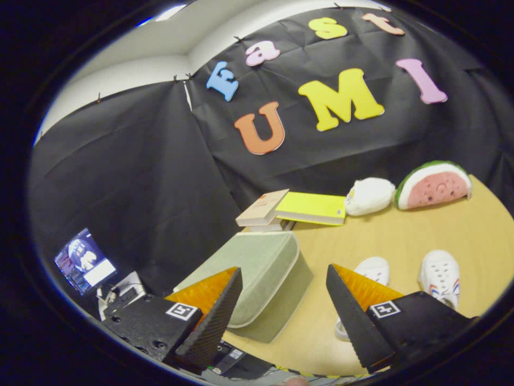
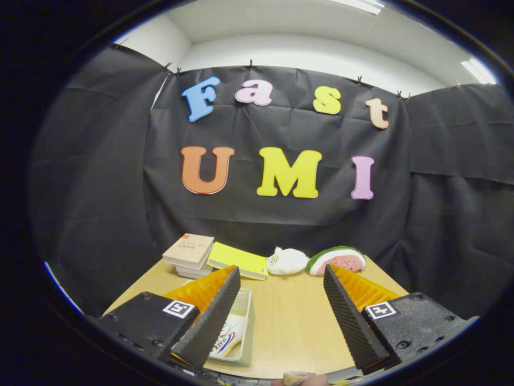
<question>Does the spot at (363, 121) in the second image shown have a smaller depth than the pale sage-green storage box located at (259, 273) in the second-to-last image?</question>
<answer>no</answer>
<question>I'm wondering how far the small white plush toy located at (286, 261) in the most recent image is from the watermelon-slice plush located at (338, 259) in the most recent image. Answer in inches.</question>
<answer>9.1</answer>
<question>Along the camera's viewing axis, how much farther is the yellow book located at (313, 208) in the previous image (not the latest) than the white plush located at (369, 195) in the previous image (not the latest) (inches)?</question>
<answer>4.3</answer>
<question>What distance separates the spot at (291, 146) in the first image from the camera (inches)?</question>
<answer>34.7</answer>
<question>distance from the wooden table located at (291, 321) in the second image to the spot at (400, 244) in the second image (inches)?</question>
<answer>44.6</answer>
